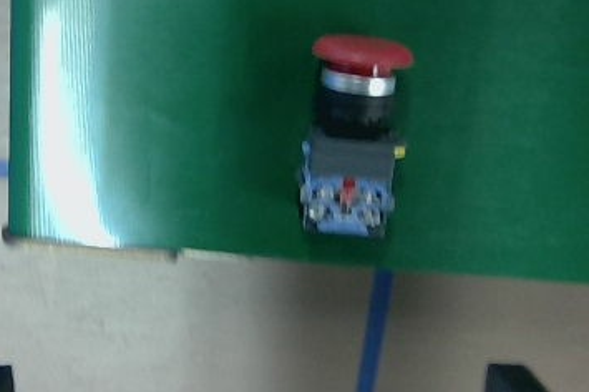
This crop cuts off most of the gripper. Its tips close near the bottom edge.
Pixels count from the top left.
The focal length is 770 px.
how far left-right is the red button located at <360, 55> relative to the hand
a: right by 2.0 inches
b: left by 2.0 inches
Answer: a
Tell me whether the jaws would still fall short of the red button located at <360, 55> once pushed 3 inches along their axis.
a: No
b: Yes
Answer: b
